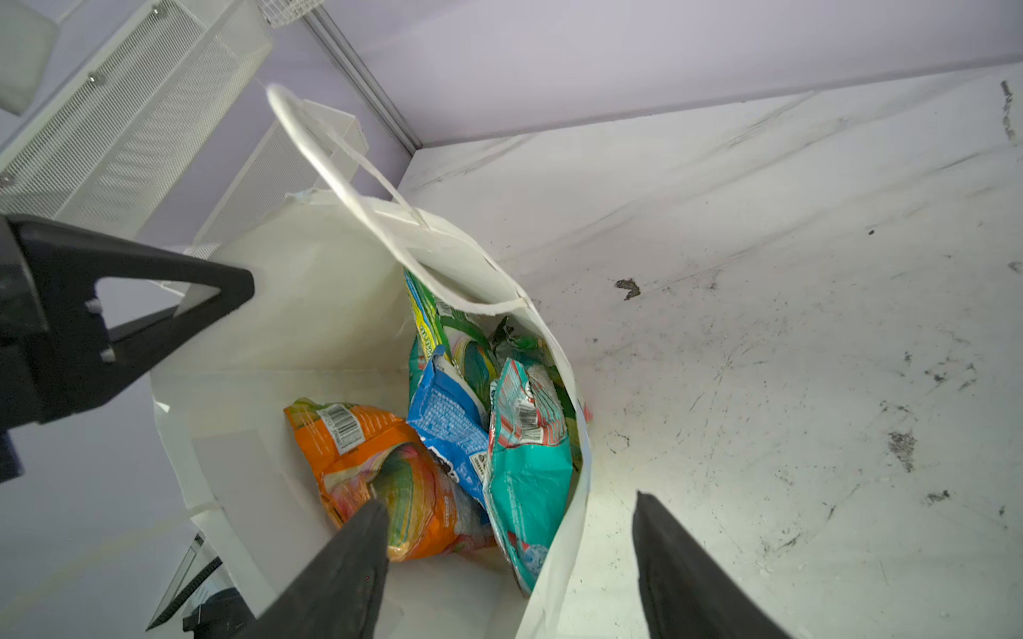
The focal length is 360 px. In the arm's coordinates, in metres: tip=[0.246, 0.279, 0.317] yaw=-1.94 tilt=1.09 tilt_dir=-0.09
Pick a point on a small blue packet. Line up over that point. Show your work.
Small blue packet: pixel (449, 416)
Going straight down, the gripper lands at: (659, 533)
Gap right in the image ≈ -0.077 m
Gap up in the image ≈ 0.055 m
Image right, in the arm's axes = (cos(yaw), sin(yaw)) = (cos(-1.94), sin(-1.94)) = (-0.361, -0.933)
Image up, in the arm's axes = (-sin(yaw), cos(yaw)) = (0.933, -0.361)
Move = gap right * image right + gap up * image up = -0.077 * (-0.361, -0.933) + 0.055 * (0.933, -0.361) = (0.079, 0.052) m
New position = tip + move = (0.246, 0.279) + (0.079, 0.052) = (0.325, 0.331) m
Length of the move = sqrt(0.079^2 + 0.052^2) = 0.095 m
Lined up before the move (within 0.02 m)? 0.095 >= 0.02, so no
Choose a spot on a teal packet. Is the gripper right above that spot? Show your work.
Teal packet: pixel (527, 484)
Going straight down, the gripper lands at: (659, 533)
Gap right in the image ≈ -0.051 m
Gap up in the image ≈ 0.024 m
Image right, in the arm's axes = (cos(yaw), sin(yaw)) = (cos(-1.94), sin(-1.94)) = (-0.361, -0.933)
Image up, in the arm's axes = (-sin(yaw), cos(yaw)) = (0.933, -0.361)
Move = gap right * image right + gap up * image up = -0.051 * (-0.361, -0.933) + 0.024 * (0.933, -0.361) = (0.041, 0.039) m
New position = tip + move = (0.246, 0.279) + (0.041, 0.039) = (0.287, 0.318) m
Length of the move = sqrt(0.041^2 + 0.039^2) = 0.057 m
Lined up (within 0.02 m)? 0.057 >= 0.02, so no
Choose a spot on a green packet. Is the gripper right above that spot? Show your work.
Green packet: pixel (445, 327)
Going straight down, the gripper lands at: (659, 533)
Gap right in the image ≈ -0.092 m
Gap up in the image ≈ 0.119 m
Image right, in the arm's axes = (cos(yaw), sin(yaw)) = (cos(-1.94), sin(-1.94)) = (-0.361, -0.933)
Image up, in the arm's axes = (-sin(yaw), cos(yaw)) = (0.933, -0.361)
Move = gap right * image right + gap up * image up = -0.092 * (-0.361, -0.933) + 0.119 * (0.933, -0.361) = (0.144, 0.043) m
New position = tip + move = (0.246, 0.279) + (0.144, 0.043) = (0.390, 0.322) m
Length of the move = sqrt(0.144^2 + 0.043^2) = 0.150 m
Lined up (within 0.02 m)? 0.150 >= 0.02, so no
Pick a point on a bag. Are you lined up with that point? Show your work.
Bag: pixel (317, 340)
Going straight down, the gripper lands at: (659, 533)
Gap right in the image ≈ -0.184 m
Gap up in the image ≈ 0.116 m
Image right, in the arm's axes = (cos(yaw), sin(yaw)) = (cos(-1.94), sin(-1.94)) = (-0.361, -0.933)
Image up, in the arm's axes = (-sin(yaw), cos(yaw)) = (0.933, -0.361)
Move = gap right * image right + gap up * image up = -0.184 * (-0.361, -0.933) + 0.116 * (0.933, -0.361) = (0.175, 0.130) m
New position = tip + move = (0.246, 0.279) + (0.175, 0.130) = (0.421, 0.409) m
Length of the move = sqrt(0.175^2 + 0.130^2) = 0.218 m
Lined up (within 0.02 m)? 0.218 >= 0.02, so no
